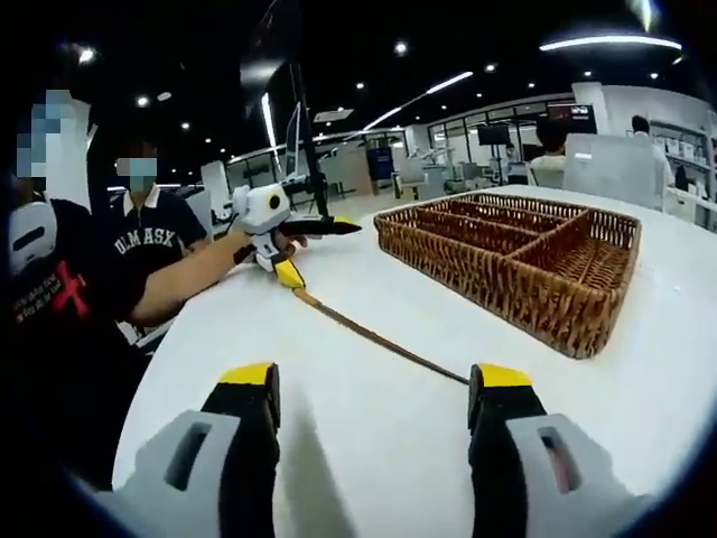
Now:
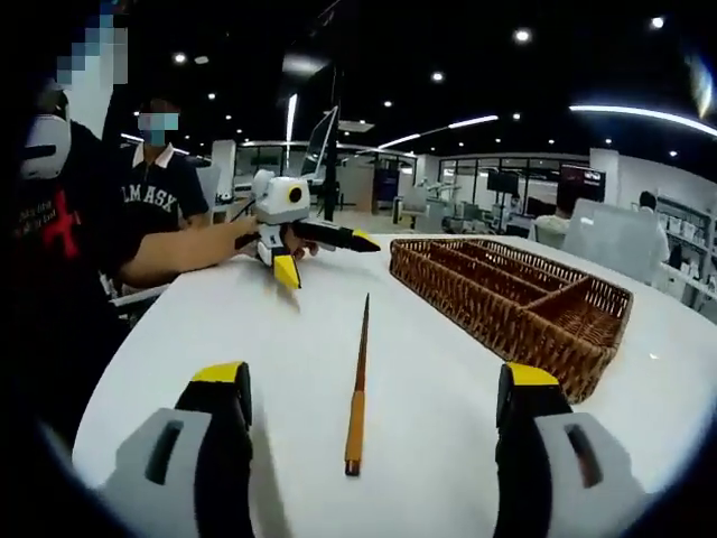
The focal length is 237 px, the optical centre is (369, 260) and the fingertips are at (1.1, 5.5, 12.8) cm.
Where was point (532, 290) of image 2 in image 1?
[524, 236]
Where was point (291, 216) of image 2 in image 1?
[276, 221]
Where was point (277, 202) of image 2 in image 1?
[259, 213]
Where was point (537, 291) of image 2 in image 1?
[528, 236]
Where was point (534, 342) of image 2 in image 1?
[526, 293]
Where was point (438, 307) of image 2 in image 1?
[427, 273]
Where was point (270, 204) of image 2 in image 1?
[254, 217]
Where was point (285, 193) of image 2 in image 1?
[265, 202]
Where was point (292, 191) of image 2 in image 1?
[271, 198]
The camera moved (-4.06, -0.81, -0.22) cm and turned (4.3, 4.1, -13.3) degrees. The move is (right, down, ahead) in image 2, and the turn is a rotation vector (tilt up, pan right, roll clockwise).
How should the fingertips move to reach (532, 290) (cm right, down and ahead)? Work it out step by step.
Same point in image 1: (524, 236)
Lens distortion: too large to triangulate
Estimated depth: about 22.5 cm
Right of the camera: about 18.8 cm
Down from the camera: about 3.5 cm
From the fingertips = (right, down, depth) - fingertips = (18.8, 3.5, 22.5) - (1.1, 5.5, 12.8) = (17.7, -2.0, 9.7) cm
Is that point where the fingertips would close? no
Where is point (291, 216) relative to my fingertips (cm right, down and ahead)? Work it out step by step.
Same point in image 1: (276, 221)
Lens distortion: too large to triangulate
Estimated depth: about 33.0 cm
Right of the camera: about -11.4 cm
Down from the camera: about -6.5 cm
From the fingertips = (right, down, depth) - fingertips = (-11.4, -6.5, 33.0) - (1.1, 5.5, 12.8) = (-12.5, -12.0, 20.2) cm
Is that point where the fingertips would close? no
